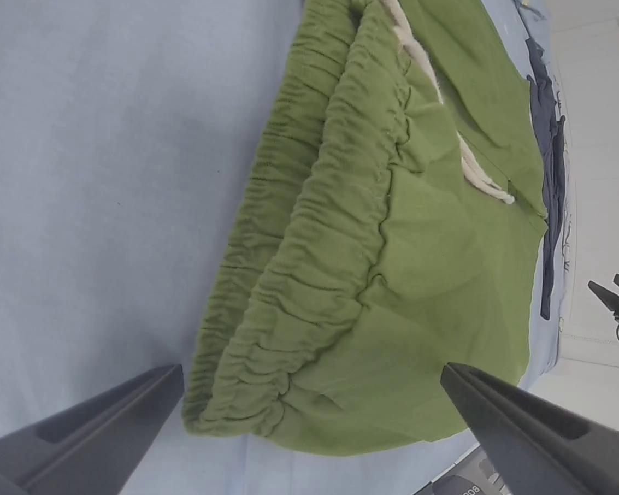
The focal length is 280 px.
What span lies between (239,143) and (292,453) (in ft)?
0.454

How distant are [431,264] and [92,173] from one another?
12.3 centimetres

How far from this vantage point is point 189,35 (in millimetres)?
83

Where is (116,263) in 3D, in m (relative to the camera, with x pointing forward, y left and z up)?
(0.075, 0.058, -0.005)

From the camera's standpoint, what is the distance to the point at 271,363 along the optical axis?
82mm

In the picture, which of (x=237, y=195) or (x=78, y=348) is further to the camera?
(x=237, y=195)

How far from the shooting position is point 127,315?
0.254ft

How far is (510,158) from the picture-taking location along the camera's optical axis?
8.87 inches

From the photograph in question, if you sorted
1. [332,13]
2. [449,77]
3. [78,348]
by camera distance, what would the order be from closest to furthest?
[78,348] → [332,13] → [449,77]

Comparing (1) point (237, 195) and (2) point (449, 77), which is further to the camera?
(2) point (449, 77)

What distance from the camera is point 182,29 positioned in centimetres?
8.1

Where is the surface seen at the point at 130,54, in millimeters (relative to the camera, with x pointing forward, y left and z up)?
(72, 60, 63)

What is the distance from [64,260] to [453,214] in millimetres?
141

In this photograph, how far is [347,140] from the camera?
0.082 meters

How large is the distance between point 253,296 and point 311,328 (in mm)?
20

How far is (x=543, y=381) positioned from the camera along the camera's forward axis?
630 mm

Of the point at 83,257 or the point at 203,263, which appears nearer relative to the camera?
the point at 83,257

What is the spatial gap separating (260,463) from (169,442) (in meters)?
0.044

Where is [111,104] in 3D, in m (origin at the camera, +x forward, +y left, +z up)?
(0.071, 0.062, 0.044)

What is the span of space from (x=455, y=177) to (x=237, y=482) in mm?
173

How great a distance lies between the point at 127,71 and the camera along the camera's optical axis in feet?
0.237

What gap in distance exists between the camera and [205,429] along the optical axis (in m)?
0.075

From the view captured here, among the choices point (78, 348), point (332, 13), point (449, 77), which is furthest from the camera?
point (449, 77)
